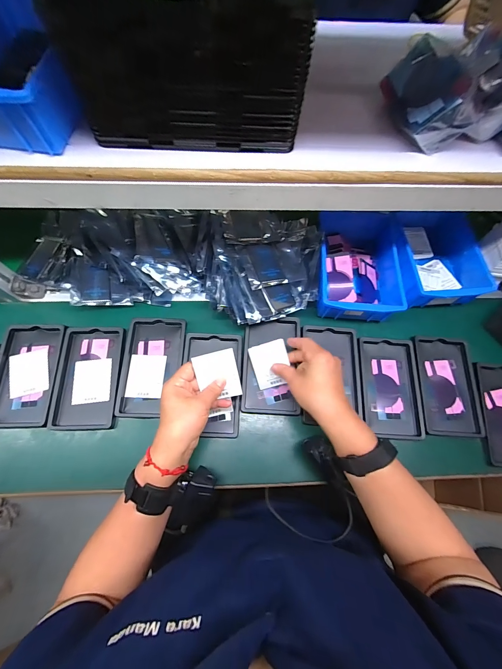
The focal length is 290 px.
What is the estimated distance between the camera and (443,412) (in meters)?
0.462

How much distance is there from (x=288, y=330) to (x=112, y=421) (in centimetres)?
31.4

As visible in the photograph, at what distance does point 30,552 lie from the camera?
95.9cm

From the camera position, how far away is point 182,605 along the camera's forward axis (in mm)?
232

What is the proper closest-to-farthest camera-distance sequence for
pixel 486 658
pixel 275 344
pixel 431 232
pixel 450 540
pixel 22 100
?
pixel 486 658 → pixel 22 100 → pixel 450 540 → pixel 275 344 → pixel 431 232

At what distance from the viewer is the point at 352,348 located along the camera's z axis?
0.483 meters

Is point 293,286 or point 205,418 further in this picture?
point 293,286

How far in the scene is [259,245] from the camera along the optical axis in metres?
0.482

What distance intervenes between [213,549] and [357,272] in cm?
45.2

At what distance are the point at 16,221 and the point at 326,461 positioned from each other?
0.657 meters

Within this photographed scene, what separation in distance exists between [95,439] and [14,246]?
385 millimetres

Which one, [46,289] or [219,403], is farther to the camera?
[46,289]

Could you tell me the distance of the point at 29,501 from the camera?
101.2 cm

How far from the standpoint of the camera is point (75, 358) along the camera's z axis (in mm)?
463

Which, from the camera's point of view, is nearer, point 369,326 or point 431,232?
point 369,326

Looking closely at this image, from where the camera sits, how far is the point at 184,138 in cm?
31.0

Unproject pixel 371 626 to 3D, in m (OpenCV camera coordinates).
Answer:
(0.085, 0.205, 0.200)

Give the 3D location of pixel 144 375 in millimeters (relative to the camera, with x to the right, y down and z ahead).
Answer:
(-171, 66, 457)

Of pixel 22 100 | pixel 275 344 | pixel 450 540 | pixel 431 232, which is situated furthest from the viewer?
pixel 431 232

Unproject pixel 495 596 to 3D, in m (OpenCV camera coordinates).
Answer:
(0.207, 0.222, 0.242)

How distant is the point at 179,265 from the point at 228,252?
0.289ft

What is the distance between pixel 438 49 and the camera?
0.297 metres

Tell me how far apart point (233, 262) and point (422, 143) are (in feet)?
0.919
